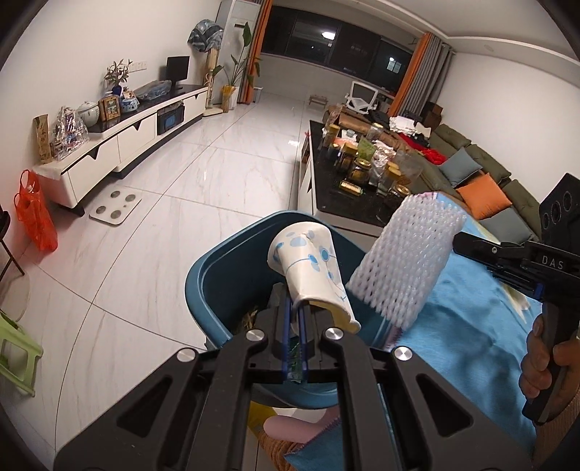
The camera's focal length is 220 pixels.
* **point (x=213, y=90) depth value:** 2.39 m
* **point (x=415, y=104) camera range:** 2.74 m
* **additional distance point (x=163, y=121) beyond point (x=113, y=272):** 0.69 m
